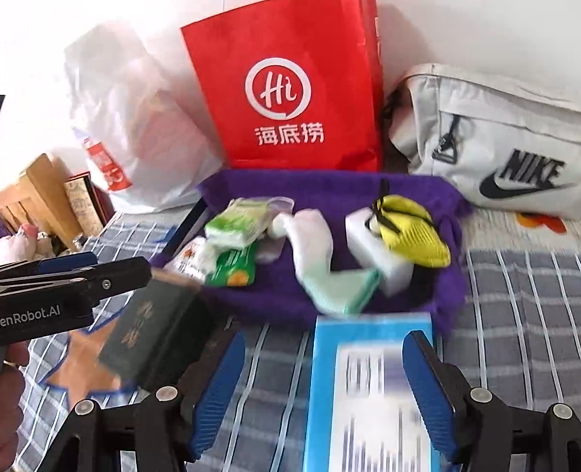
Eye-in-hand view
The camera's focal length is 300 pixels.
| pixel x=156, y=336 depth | 23.7 centimeters |
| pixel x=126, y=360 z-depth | 22.4 centimeters |
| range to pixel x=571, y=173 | 24.5 centimeters |
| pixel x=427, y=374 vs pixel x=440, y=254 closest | Pixel x=427, y=374 |
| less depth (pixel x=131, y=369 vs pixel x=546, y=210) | Pixel x=131, y=369 |
